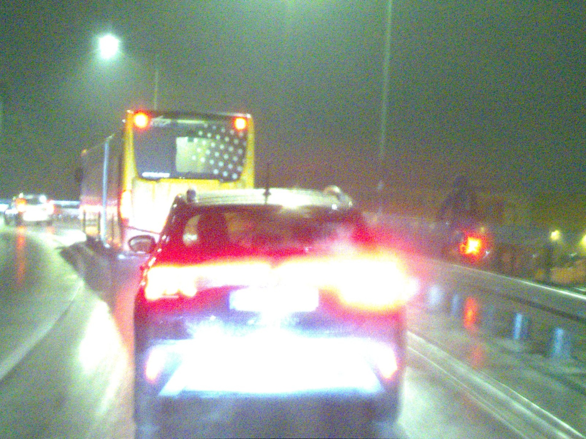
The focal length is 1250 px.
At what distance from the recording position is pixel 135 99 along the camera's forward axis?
2283 cm

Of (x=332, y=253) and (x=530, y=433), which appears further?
(x=530, y=433)

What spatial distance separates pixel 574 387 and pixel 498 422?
44.8 inches

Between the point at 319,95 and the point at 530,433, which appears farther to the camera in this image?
the point at 530,433

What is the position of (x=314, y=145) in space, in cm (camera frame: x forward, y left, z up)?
(709, -12, 42)

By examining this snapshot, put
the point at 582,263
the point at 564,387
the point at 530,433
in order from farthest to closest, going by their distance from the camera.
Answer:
the point at 582,263, the point at 564,387, the point at 530,433

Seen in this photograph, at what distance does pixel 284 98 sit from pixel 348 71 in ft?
1.30

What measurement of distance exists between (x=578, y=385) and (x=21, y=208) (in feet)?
163

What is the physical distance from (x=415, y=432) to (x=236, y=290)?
1.30 metres

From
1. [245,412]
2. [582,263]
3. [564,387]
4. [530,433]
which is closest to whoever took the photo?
[245,412]

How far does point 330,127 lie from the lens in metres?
7.06

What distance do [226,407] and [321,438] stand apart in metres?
0.62

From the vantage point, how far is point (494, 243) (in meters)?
20.6

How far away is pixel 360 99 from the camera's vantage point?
720 cm

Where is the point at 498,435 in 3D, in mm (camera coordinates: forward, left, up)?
(7785, -1275, -1334)

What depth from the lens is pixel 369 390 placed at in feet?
23.3

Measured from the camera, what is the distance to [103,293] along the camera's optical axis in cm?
691

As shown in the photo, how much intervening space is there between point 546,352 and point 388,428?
4.42 metres

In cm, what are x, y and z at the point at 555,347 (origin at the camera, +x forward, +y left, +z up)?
(1113, -232, -113)

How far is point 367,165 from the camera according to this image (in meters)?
7.18

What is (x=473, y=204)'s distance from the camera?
20.8 metres

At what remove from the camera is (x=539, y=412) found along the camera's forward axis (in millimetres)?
8606
